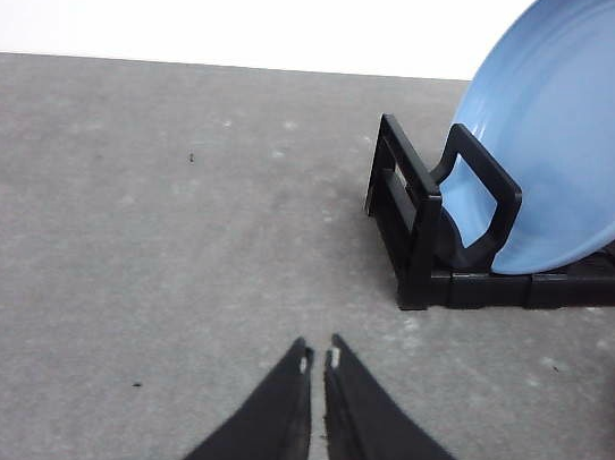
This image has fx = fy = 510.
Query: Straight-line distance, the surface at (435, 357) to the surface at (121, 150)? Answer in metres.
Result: Looks like 0.328 metres.
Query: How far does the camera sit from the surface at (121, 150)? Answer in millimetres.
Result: The camera is 463 millimetres from the surface at (121, 150).
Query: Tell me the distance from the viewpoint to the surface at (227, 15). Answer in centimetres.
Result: Close to 66.5 centimetres.
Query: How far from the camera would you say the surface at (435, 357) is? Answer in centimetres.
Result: The surface at (435, 357) sits about 28.3 centimetres away.
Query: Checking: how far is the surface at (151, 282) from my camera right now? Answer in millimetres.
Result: 317 millimetres, roughly.
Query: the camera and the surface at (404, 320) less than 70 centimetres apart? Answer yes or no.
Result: Yes.
